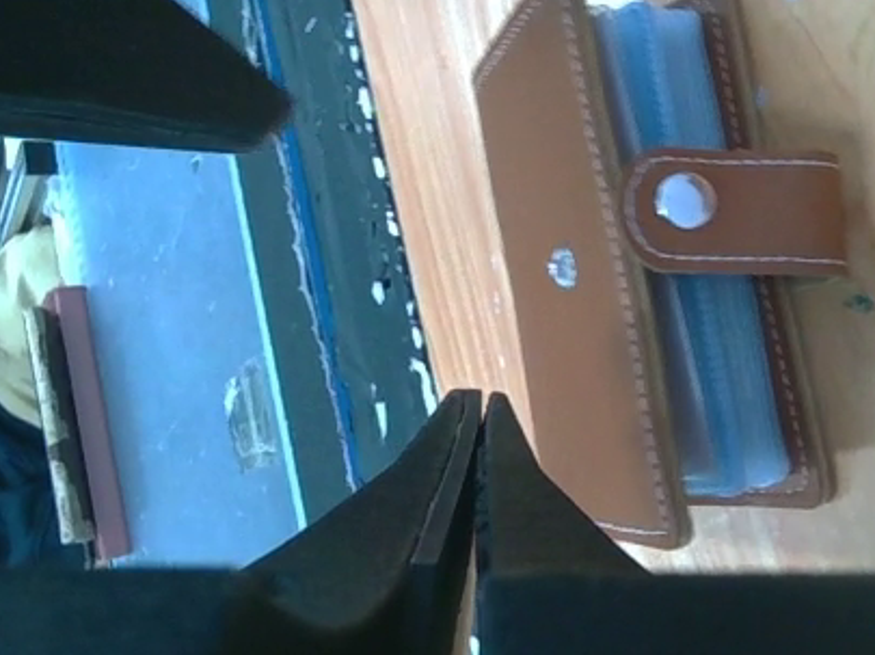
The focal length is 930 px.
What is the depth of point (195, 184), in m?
0.460
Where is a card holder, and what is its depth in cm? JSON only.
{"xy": [647, 284], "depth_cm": 15.8}
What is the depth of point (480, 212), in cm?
26.2
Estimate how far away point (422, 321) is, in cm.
29.4
